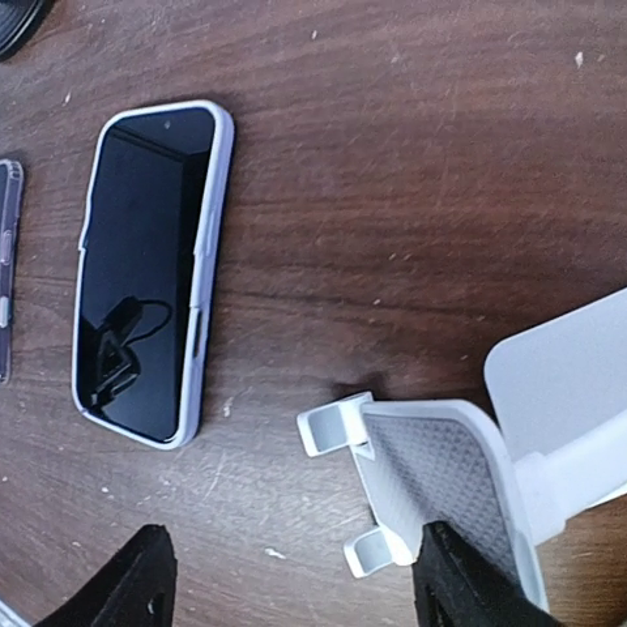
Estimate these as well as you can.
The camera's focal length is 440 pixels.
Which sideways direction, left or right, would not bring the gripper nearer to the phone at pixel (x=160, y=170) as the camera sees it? right
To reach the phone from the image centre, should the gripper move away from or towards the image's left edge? towards
